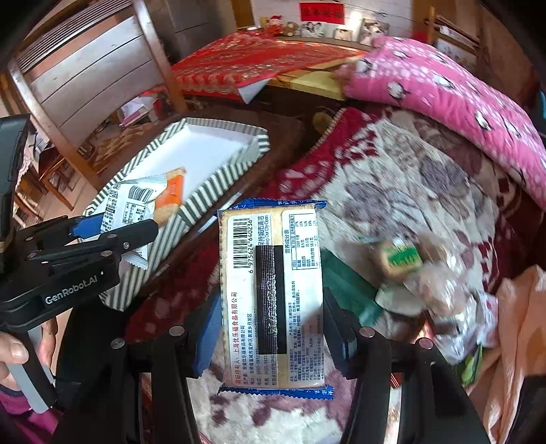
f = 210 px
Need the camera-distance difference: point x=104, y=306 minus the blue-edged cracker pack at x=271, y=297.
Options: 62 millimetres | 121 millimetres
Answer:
121 millimetres
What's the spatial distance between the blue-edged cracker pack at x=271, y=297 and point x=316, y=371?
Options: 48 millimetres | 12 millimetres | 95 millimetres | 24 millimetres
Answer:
48 millimetres
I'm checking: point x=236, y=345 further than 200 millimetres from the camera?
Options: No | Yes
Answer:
No
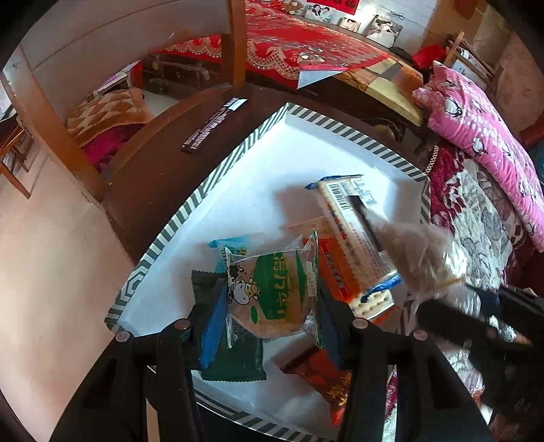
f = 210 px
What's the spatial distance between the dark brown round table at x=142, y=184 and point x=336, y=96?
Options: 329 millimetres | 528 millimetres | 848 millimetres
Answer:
528 millimetres
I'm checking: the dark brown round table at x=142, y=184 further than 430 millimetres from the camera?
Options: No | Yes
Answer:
No
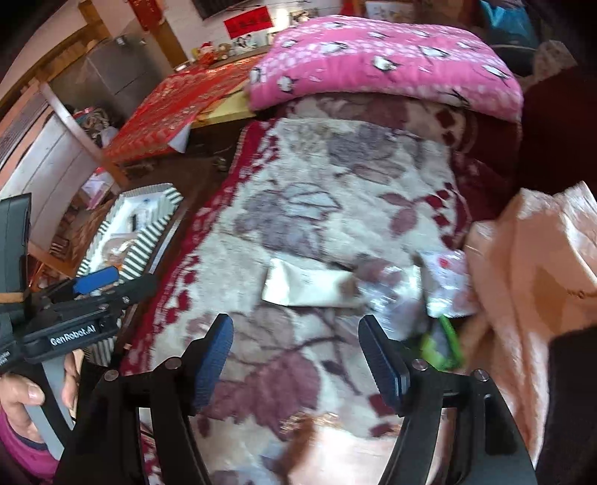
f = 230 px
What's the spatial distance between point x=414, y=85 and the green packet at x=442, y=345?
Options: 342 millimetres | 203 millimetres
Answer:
342 millimetres
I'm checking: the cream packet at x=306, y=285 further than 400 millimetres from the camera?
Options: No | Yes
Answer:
No
